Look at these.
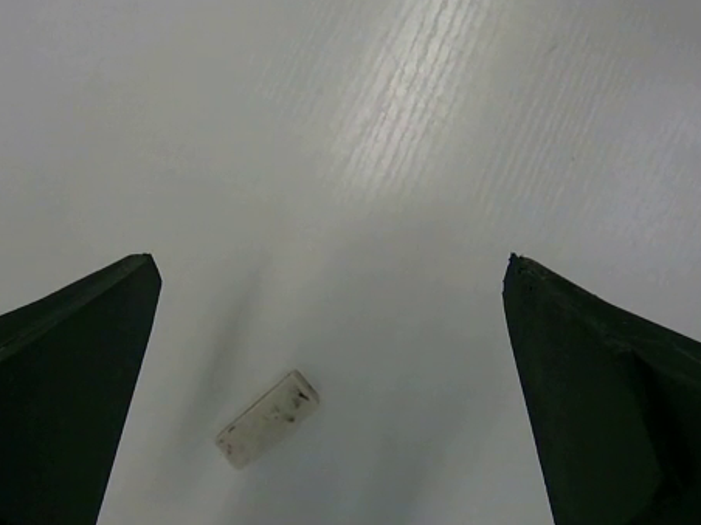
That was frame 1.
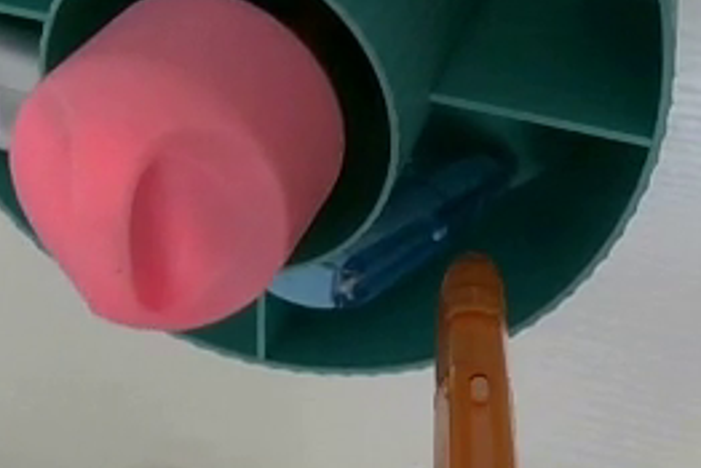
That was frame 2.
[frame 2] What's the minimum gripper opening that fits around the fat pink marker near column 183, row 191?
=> 5 cm
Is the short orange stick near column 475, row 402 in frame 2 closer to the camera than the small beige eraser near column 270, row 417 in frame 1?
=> yes
